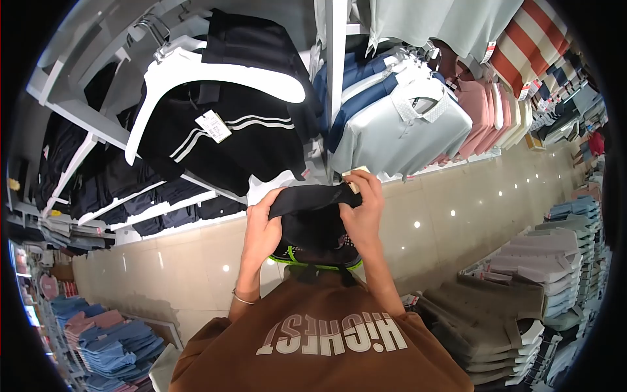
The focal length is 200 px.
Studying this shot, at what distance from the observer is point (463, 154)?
2.309ft

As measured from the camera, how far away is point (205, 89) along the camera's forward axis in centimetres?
30.6

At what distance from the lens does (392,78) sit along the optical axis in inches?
16.96

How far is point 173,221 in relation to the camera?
132.0 centimetres

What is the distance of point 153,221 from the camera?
1.341 metres

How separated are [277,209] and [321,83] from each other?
46.8 centimetres

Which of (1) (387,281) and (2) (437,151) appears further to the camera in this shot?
(2) (437,151)

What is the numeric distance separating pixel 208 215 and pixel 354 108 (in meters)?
1.276

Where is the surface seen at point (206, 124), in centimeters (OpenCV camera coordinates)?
(-24.0, -17.6, 39.4)

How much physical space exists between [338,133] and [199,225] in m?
1.307

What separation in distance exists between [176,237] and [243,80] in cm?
162.9

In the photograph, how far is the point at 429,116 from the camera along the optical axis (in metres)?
0.472

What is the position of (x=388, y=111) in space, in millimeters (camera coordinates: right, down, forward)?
(208, -240, 470)

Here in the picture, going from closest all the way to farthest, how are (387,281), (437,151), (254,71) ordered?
(254,71), (387,281), (437,151)

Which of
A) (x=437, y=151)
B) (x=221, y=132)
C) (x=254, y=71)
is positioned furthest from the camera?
(x=437, y=151)

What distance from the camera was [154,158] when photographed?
17.62 inches

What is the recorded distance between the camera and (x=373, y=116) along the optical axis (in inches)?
18.70

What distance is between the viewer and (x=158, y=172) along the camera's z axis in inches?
20.31

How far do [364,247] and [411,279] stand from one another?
1.329m

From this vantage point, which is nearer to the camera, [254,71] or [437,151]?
[254,71]

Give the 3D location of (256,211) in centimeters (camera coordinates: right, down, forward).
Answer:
(-8.0, 1.7, 29.2)

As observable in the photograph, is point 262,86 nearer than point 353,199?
Yes

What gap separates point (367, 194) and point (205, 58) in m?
0.373
